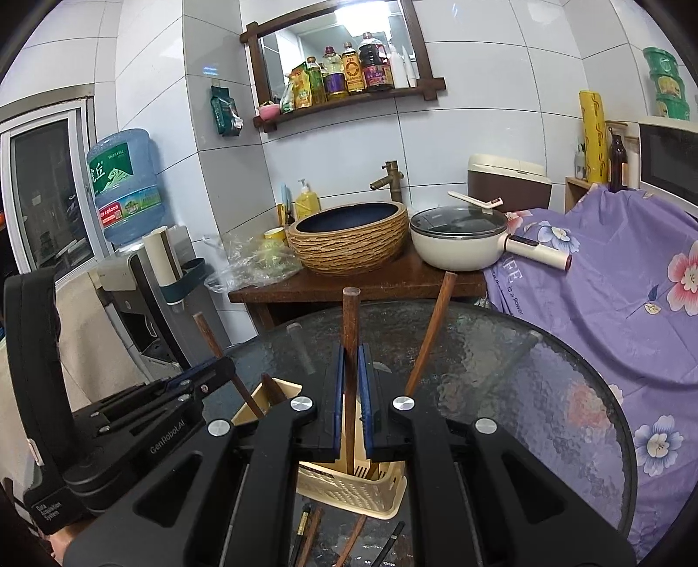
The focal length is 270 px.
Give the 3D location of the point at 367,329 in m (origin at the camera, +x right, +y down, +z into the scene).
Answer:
(0.037, 0.099, 0.547)

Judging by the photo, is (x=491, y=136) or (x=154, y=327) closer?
(x=154, y=327)

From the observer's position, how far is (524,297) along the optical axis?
55.9 cm

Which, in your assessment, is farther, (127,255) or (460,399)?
(127,255)

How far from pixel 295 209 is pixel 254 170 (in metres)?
0.243

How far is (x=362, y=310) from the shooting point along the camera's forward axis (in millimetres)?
612

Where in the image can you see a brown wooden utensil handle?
(350, 318)

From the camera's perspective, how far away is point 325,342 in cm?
53.4

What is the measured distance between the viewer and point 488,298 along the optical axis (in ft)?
1.992

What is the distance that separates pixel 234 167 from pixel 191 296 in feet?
1.641

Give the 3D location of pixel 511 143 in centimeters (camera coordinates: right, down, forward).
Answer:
(62.2, -52.9, 79.4)

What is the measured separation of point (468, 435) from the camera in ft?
0.202

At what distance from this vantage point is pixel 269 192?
1.103 metres

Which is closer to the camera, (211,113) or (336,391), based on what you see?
(336,391)

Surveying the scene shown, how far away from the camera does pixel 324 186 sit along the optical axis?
106.6 cm

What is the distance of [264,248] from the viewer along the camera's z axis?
34.77 inches

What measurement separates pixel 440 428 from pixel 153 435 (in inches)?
4.07

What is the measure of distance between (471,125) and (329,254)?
2.395 ft
